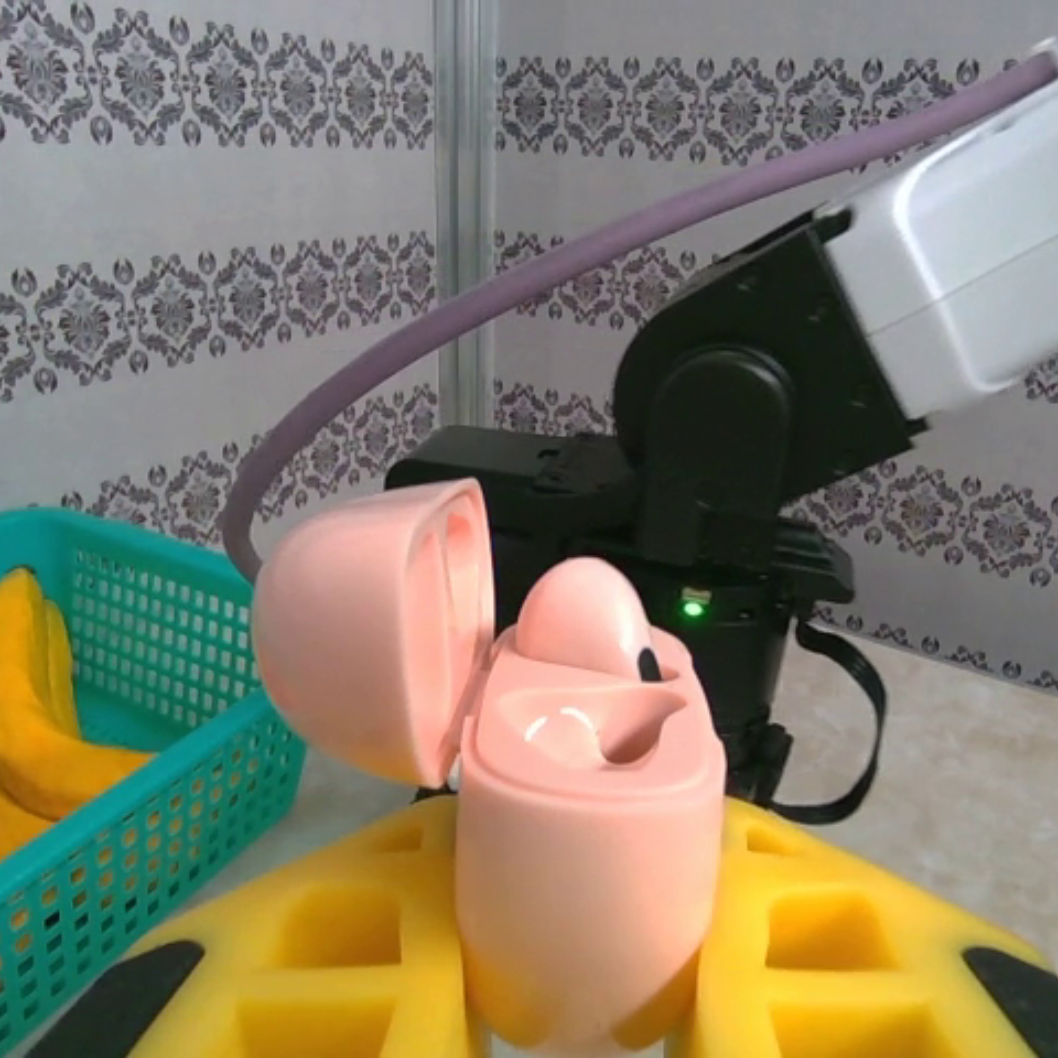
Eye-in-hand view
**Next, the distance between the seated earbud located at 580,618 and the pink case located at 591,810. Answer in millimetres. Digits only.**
28

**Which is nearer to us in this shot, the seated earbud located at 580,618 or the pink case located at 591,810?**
pink case

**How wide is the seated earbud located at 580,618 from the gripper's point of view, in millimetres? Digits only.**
12

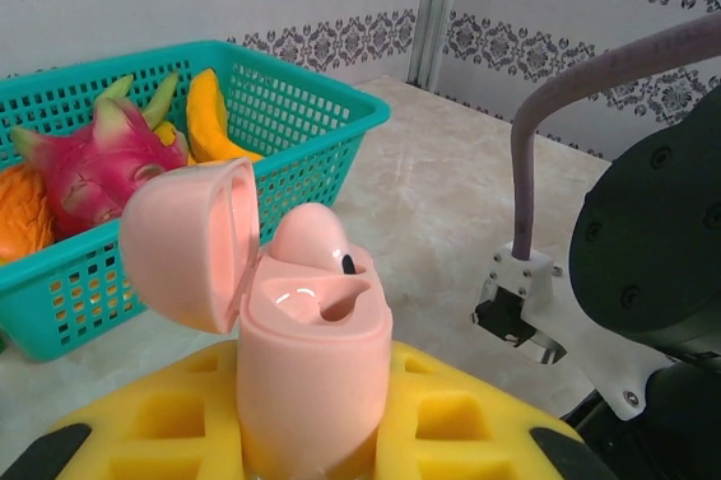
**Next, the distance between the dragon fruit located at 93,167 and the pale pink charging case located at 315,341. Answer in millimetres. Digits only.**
327

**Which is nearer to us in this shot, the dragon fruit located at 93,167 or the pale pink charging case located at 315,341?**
pale pink charging case

